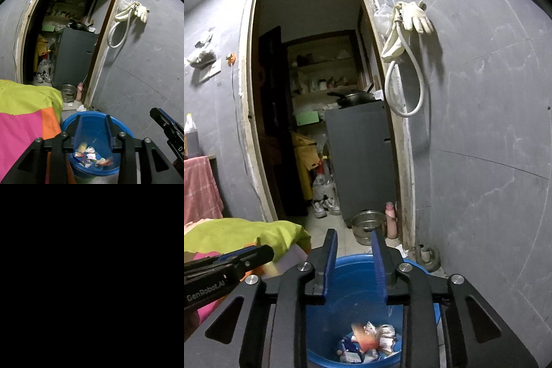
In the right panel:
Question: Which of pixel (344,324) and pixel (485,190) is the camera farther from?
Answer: pixel (485,190)

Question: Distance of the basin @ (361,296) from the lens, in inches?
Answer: 14.4 inches

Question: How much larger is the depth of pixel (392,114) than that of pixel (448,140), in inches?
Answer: 6.5 inches

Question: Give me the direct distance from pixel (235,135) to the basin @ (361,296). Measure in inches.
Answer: 33.3 inches

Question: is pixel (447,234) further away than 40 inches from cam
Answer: no

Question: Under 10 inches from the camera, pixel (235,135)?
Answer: no

